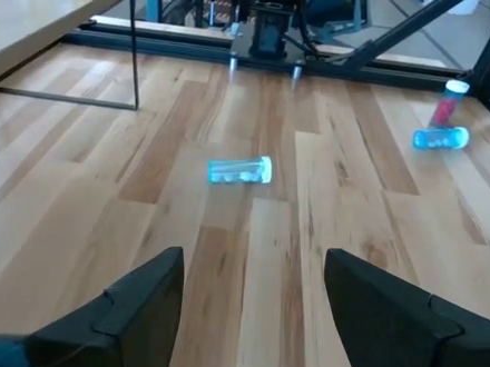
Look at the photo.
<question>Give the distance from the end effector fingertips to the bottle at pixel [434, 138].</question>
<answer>0.435 m</answer>
